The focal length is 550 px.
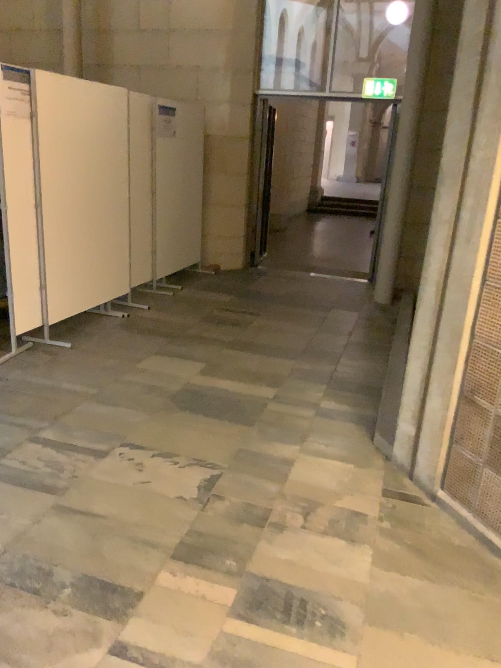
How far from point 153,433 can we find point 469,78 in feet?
7.51

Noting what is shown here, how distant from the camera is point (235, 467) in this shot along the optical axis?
2779 mm

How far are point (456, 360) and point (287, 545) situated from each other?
108cm

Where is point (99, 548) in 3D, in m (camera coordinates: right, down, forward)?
(-0.59, 0.87, 2.15)

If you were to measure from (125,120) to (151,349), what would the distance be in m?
2.11

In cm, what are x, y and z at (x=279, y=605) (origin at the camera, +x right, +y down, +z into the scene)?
(11, 99, 194)

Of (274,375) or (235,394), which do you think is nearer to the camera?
(235,394)

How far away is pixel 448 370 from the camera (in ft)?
8.03

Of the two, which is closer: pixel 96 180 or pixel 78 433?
pixel 78 433

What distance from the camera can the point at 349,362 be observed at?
424 centimetres

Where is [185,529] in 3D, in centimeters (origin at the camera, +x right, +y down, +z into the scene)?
(-27, 85, 230)

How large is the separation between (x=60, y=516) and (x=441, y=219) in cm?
207

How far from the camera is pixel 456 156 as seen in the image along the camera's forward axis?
2.31m

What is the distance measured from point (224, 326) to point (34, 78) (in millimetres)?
2386

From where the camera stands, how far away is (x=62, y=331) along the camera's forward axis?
452 cm

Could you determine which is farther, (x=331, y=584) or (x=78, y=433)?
(x=78, y=433)

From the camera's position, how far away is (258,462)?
284 cm

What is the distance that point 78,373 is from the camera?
3758 millimetres

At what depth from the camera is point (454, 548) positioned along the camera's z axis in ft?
7.48

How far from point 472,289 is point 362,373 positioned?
1835 millimetres

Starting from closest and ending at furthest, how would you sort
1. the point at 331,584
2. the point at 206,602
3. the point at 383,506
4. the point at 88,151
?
1. the point at 206,602
2. the point at 331,584
3. the point at 383,506
4. the point at 88,151

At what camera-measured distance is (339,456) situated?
294cm

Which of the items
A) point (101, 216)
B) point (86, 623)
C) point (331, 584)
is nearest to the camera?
point (86, 623)
